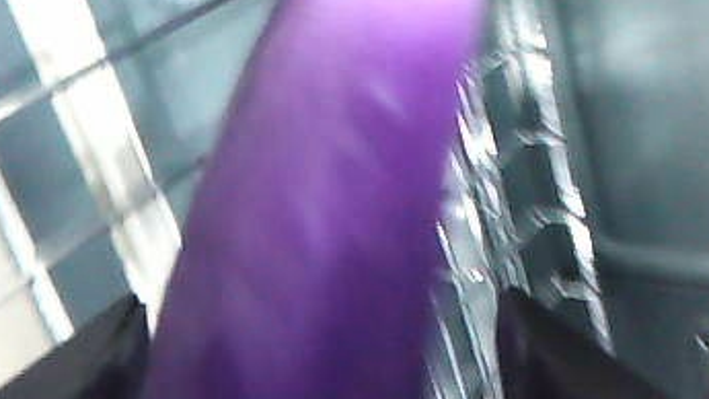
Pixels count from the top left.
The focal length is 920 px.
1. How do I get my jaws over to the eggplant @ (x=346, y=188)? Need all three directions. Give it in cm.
right by 0.2, then up by 2.3, then back by 0.6
